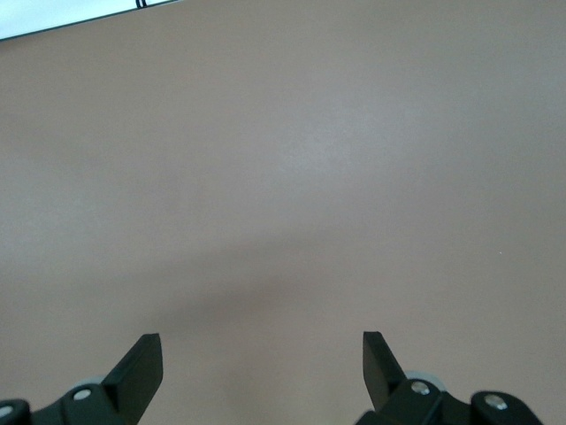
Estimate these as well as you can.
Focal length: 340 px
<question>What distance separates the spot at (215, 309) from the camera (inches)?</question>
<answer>Approx. 26.3 inches.</answer>
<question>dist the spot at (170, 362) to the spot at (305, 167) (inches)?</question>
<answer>Approx. 18.4 inches.</answer>
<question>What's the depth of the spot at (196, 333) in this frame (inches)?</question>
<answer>Approx. 26.5 inches.</answer>
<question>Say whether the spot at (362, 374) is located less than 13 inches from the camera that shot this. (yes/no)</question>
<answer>No.</answer>
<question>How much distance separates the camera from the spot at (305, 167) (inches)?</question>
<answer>Approx. 25.5 inches.</answer>
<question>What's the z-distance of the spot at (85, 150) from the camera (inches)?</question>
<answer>Approx. 25.8 inches.</answer>
